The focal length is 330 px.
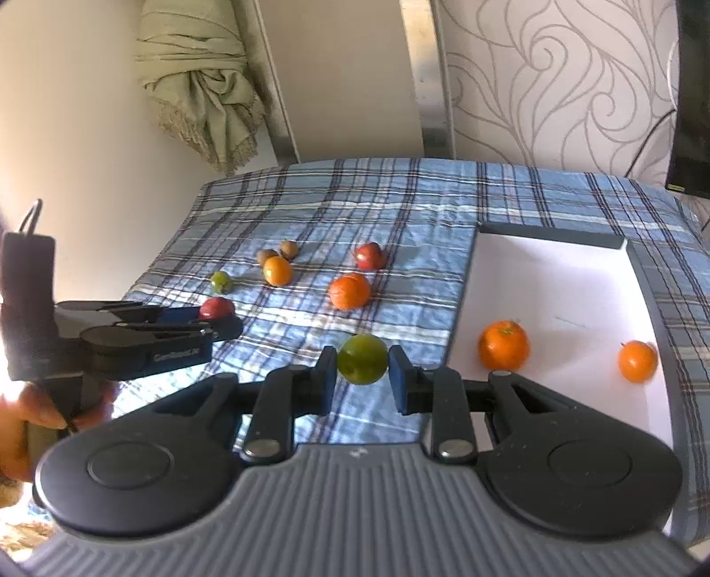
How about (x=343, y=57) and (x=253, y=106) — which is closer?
(x=343, y=57)

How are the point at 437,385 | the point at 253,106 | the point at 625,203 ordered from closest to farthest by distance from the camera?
the point at 437,385, the point at 625,203, the point at 253,106

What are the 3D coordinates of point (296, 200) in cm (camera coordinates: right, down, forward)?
(-10.6, -12.0, 53.0)

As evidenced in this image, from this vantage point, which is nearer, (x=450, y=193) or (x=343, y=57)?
(x=450, y=193)

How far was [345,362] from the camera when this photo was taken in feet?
0.472

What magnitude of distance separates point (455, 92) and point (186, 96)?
51.5 centimetres

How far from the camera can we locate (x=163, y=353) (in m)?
0.157

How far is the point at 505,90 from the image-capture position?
50.9cm

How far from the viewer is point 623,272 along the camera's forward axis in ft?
0.836

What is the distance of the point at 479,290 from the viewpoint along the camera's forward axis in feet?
0.980

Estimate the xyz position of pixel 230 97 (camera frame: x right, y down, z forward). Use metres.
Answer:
(-0.264, -0.355, 0.566)

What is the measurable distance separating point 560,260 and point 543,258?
0.064 ft

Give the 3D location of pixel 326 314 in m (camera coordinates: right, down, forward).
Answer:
(-0.033, 0.040, 0.320)

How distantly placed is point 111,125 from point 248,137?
30.2 centimetres

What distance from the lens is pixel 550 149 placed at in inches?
21.55

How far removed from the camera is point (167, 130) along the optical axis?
0.526 m

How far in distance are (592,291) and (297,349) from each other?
0.939 ft

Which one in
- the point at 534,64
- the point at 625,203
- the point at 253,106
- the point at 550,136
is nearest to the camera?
the point at 625,203

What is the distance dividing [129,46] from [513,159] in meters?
0.835

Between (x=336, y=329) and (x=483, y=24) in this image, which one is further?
(x=483, y=24)

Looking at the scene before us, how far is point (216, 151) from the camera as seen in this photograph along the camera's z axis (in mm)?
607

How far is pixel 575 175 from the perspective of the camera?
433 millimetres

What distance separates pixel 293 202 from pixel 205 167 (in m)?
0.313
